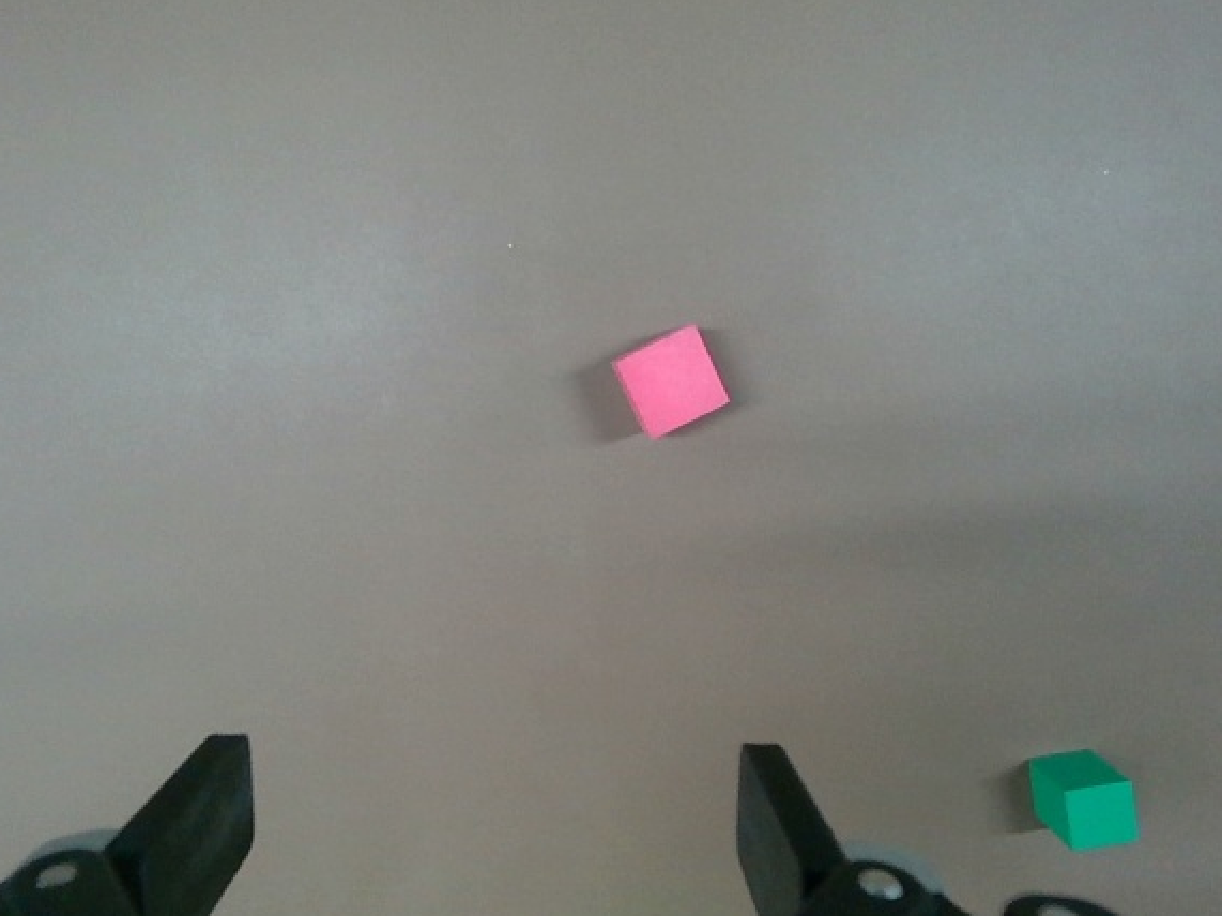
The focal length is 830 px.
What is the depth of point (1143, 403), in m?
0.616
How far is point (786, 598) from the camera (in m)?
0.646
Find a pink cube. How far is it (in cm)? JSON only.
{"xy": [670, 379], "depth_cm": 56.6}
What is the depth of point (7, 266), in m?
0.626
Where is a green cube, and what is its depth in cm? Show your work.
Pixel: (1083, 797)
Edge pixels: (1075, 752), (1089, 848)
Apparent size = √((1089 - 1075)² + (848 - 752)²) = 97 px
True size ≈ 6.9 cm
Distance = focal length · true size / apparent size = 830 · 6.9 / 97 = 59.0 cm
